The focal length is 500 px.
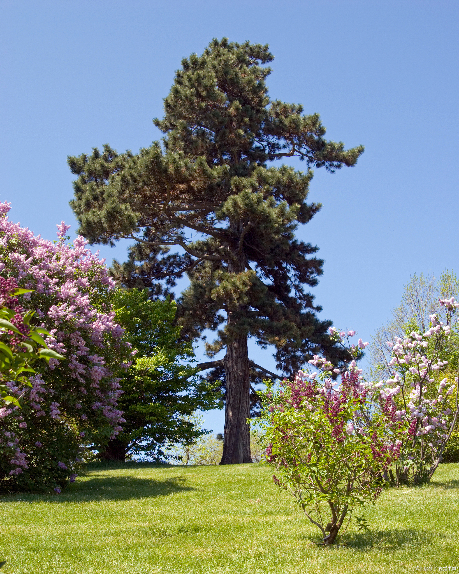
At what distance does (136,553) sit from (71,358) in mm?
5925

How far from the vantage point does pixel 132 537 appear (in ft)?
21.2

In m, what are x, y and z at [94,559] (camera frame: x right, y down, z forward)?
(-1.48, 2.99, 5.46)

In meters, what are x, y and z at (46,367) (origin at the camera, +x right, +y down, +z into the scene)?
(-3.65, 1.60, 9.94)

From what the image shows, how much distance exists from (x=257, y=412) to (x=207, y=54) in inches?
667

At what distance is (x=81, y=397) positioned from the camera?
454 inches

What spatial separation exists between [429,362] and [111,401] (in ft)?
23.7

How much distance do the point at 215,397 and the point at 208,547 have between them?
605 inches

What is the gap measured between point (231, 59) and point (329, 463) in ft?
69.2

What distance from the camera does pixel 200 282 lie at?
20328 millimetres

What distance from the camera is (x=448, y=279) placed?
2556 cm

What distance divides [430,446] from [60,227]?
34.3ft

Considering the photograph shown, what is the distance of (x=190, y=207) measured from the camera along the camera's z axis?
20.3m

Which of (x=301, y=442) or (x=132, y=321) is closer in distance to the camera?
(x=301, y=442)

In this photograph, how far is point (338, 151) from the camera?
21.6m

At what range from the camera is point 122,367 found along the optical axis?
46.9 ft

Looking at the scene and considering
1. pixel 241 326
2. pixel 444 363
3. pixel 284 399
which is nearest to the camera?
pixel 284 399

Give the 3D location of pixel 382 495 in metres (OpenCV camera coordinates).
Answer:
(2.75, 3.73, 8.92)

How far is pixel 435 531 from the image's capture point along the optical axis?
6.06 m

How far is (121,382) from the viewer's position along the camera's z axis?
2050cm

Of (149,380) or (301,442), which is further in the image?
(149,380)

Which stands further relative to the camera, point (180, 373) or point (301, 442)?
point (180, 373)

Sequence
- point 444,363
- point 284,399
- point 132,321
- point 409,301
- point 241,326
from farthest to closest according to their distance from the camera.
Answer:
point 409,301, point 132,321, point 241,326, point 444,363, point 284,399
